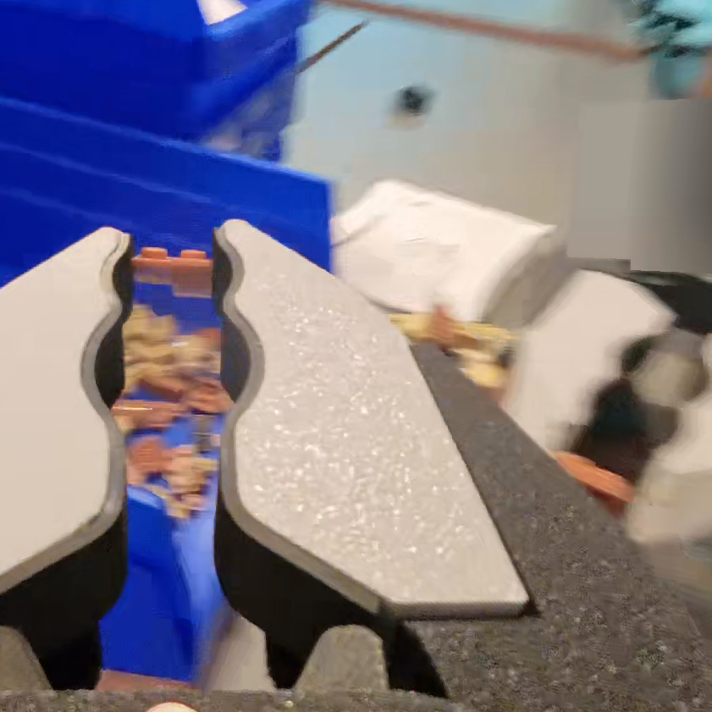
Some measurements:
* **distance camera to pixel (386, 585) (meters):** 0.070
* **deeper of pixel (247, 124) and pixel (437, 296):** pixel (437, 296)
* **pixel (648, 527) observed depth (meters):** 0.187
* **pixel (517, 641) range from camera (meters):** 0.069
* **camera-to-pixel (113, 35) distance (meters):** 0.309
